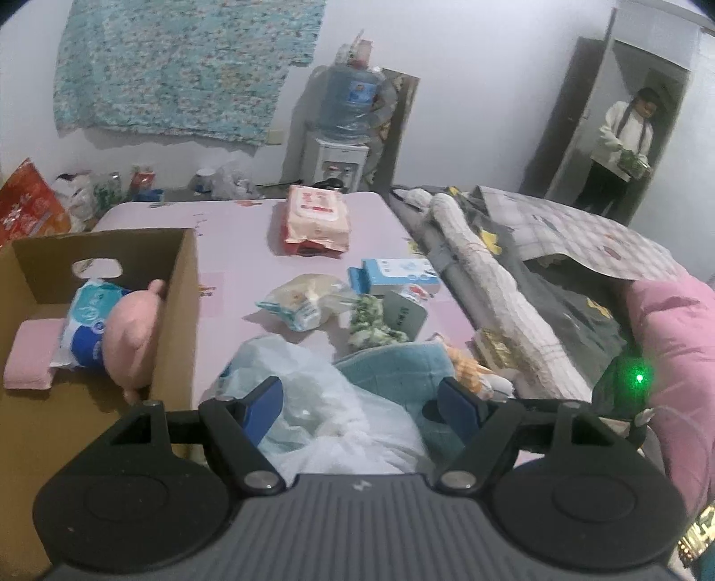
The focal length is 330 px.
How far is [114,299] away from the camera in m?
0.307

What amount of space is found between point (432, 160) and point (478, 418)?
6.679 ft

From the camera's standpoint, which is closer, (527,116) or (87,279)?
(87,279)

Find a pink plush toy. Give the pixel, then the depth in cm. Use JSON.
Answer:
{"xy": [132, 331], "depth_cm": 22.9}

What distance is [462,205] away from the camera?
663mm

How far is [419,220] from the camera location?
656 mm

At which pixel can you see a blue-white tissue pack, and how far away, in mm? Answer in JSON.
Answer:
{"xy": [85, 322], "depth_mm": 264}

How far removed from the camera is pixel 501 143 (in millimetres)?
1932

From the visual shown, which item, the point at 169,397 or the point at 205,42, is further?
the point at 205,42

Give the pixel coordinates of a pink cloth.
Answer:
[31,353]

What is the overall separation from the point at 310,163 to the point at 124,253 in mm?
1407

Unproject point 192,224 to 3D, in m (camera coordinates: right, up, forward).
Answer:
(-0.306, 0.146, 0.540)

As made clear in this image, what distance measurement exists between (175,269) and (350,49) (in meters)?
1.475

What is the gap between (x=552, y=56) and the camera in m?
1.523

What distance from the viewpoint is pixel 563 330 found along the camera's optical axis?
1.492ft

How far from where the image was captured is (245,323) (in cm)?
40.3

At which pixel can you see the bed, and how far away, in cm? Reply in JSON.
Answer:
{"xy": [237, 250], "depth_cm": 51.0}

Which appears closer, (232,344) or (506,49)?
(232,344)

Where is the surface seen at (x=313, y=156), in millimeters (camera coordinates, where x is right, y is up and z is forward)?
(-237, 731, 1526)

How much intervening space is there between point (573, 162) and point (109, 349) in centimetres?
246.1

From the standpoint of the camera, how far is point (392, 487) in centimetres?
5.8

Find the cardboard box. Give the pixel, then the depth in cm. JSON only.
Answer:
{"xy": [174, 286], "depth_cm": 26.4}

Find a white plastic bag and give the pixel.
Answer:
(313,393)
